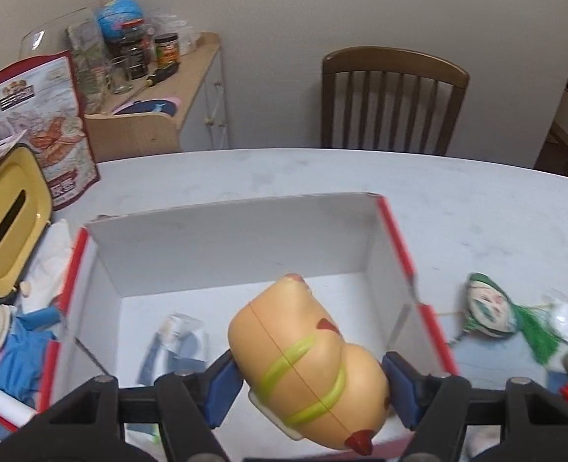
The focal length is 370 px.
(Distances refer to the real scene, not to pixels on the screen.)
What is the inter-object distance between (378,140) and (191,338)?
3.325 feet

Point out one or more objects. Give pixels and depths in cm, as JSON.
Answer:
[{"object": "open white box", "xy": [235, 242], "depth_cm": 34.3}, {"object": "marble table", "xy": [471, 193], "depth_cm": 50.2}, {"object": "small packet", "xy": [176, 345], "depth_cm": 26.2}]

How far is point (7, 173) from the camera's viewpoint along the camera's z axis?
1.159 ft

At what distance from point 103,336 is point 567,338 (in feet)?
1.611

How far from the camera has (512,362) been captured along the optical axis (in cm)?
30.5

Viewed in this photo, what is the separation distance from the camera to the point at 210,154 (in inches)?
22.34

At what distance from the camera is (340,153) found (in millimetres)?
566

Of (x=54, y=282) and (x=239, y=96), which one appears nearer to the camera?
(x=54, y=282)

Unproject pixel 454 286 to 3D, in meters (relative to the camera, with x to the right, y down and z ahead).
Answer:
(0.192, 0.059, 0.380)

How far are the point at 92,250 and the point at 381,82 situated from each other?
3.218ft

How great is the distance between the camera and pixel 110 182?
52.8 cm

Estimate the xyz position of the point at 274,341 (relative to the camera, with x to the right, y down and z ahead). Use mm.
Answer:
(-3, 37, 120)

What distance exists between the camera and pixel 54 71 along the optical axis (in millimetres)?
381

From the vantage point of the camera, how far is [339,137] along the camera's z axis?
114.6 cm

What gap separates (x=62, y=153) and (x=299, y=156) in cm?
35.9

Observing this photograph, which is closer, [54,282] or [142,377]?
[142,377]

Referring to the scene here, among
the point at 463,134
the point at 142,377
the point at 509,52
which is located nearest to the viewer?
the point at 142,377

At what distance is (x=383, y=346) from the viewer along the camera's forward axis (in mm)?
326
